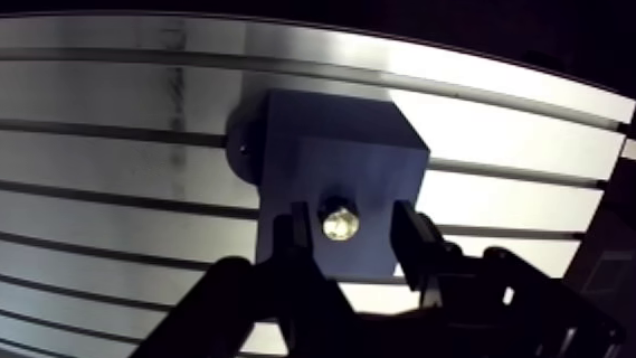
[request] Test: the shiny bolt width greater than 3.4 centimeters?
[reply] No.
